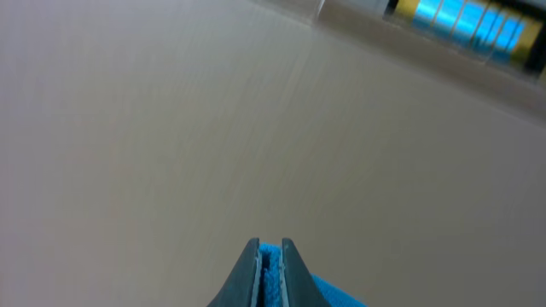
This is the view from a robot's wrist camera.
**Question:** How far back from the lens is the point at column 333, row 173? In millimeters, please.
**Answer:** About 315 millimeters from the camera.

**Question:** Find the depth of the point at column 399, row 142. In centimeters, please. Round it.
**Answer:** Approximately 31 centimeters.

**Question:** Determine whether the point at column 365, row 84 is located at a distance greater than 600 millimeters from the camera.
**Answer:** No.

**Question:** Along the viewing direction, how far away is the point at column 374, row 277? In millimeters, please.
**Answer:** About 320 millimeters from the camera.

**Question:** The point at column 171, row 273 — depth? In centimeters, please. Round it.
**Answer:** Close to 34 centimeters.

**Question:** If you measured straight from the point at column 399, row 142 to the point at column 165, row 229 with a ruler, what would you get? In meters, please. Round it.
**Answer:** I get 0.29 meters.

